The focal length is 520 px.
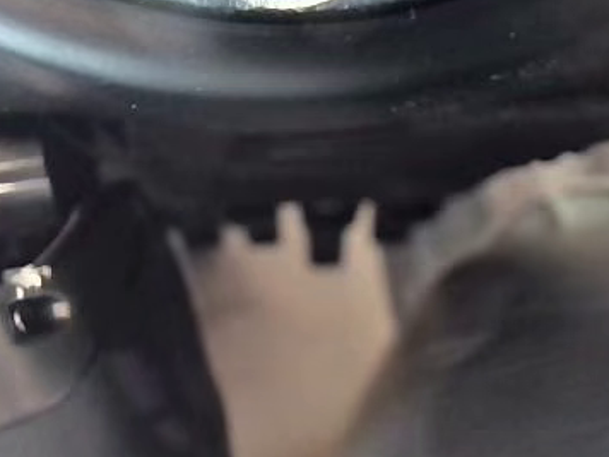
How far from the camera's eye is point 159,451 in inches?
2.40

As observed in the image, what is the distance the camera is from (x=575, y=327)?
0.227ft

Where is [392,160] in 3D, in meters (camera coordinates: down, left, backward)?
(-0.008, -0.011, -0.070)

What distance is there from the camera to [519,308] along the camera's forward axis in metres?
0.08

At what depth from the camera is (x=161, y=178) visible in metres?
0.07

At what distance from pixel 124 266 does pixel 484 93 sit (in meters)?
0.04

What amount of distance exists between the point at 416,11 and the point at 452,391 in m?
0.04

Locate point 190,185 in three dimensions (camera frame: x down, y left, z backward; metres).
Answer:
(-0.006, 0.016, -0.073)

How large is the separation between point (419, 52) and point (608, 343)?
4.0 cm

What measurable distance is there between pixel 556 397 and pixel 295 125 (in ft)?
0.13

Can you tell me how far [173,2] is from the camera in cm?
5.0

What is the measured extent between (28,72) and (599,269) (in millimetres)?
81

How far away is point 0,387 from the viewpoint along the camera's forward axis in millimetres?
49

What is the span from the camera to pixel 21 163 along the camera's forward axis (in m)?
0.05

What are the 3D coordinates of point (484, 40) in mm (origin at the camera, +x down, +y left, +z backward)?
(-18, -17, -55)

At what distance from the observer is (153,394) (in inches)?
2.41

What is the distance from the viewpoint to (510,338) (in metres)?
0.07
